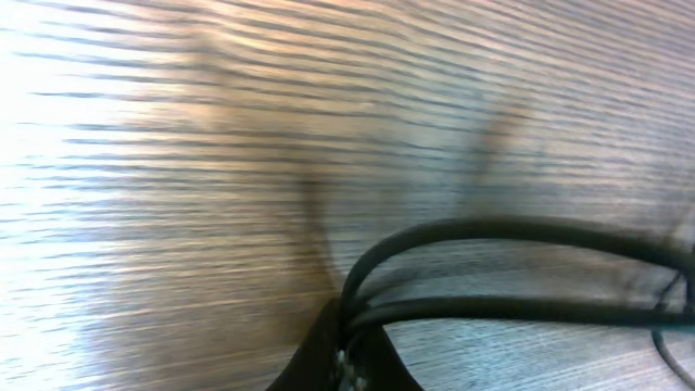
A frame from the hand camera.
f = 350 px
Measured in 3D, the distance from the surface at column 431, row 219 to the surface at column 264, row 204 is 4.9 cm.
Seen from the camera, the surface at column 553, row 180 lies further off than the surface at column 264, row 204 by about 3.7 cm.
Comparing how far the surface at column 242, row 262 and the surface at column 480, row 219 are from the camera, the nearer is the surface at column 242, row 262.
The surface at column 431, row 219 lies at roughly 10.5 cm from the camera.
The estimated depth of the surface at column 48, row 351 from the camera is 7.4 cm.
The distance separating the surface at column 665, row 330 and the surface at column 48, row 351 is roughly 24.8 cm.
